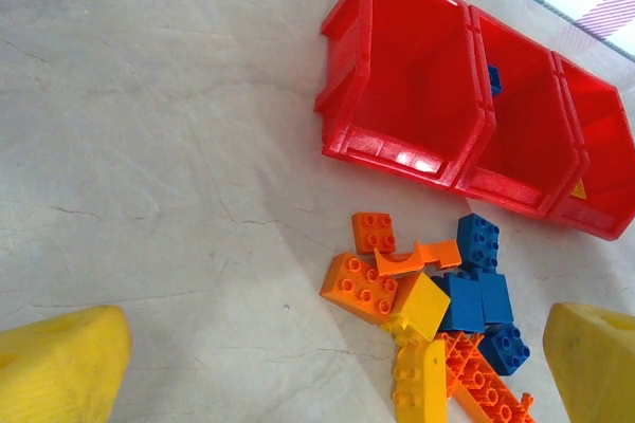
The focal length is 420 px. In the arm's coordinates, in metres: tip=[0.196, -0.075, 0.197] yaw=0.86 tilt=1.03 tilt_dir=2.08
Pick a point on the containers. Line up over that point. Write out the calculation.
Containers: pixel (397, 143)
Spot straight below the gripper: (173, 365)
Offset right in the picture ≈ 0.132 m
Offset up in the picture ≈ 0.157 m
Picture right, in the arm's axes = (cos(yaw), sin(yaw)) = (cos(0.86), sin(0.86)) = (0.652, 0.758)
Picture up, in the arm's axes = (-sin(yaw), cos(yaw)) = (-0.758, 0.652)
Move = offset right · picture right + offset up · picture up = 0.132 · (0.652, 0.758) + 0.157 · (-0.758, 0.652) = (-0.033, 0.202) m
Target = tip + move = (0.196, -0.075) + (-0.033, 0.202) = (0.163, 0.127) m
Distance to move = √((-0.033)² + 0.202²) = 0.205 m
Lined up before moving (within 0.02 m)? 0.205 ≥ 0.02, so no
